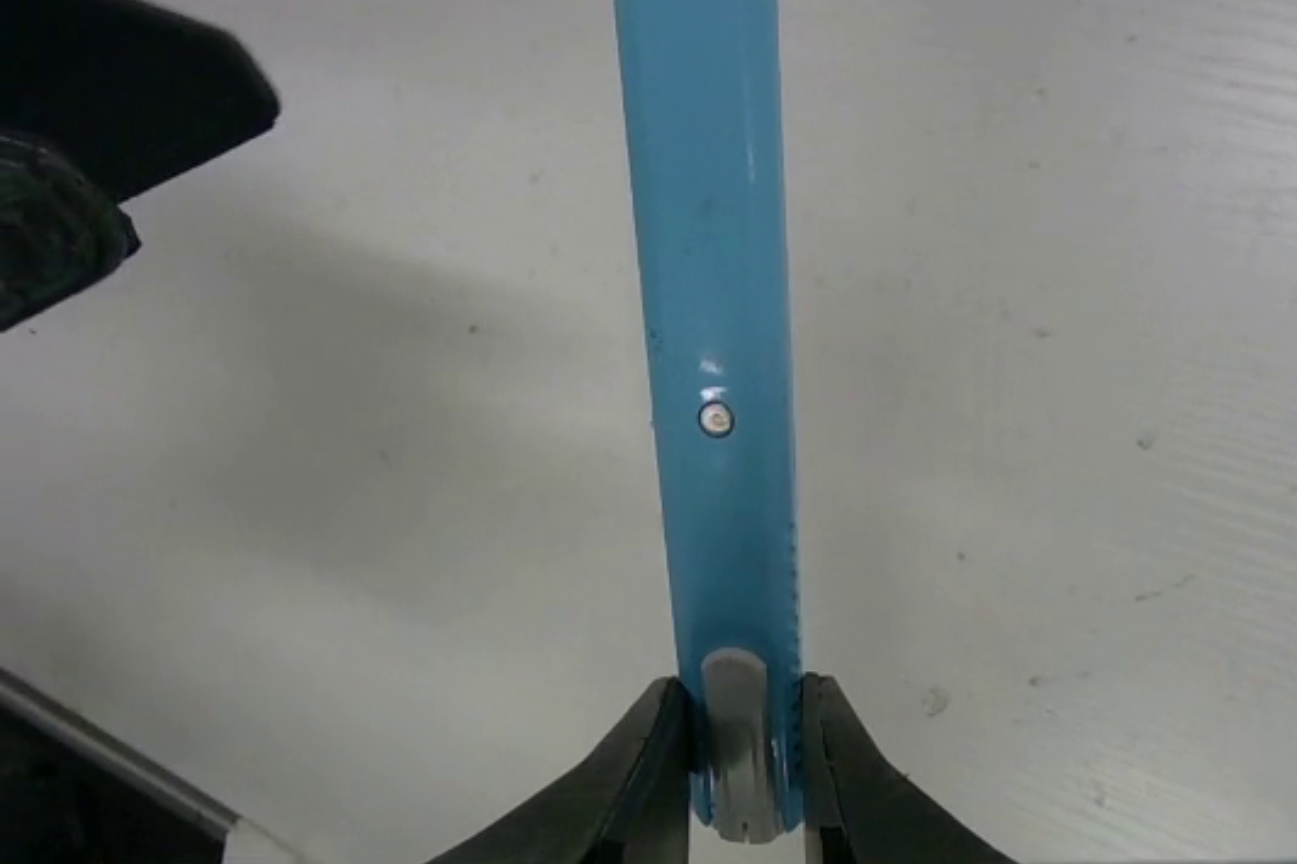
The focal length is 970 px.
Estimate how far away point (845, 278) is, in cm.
24.0
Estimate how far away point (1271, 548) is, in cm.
21.2
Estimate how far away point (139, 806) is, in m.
0.401
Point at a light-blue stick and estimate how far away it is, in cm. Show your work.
Pixel: (714, 349)
Endpoints: (653, 415), (791, 409)
Size in the image = sqrt((791 - 653)^2 + (415 - 409)^2) = 138 px
True size ≈ 1.7 cm
Distance from the camera = focal length * true size / size in the image = 970 * 1.7 / 138 = 11.9 cm
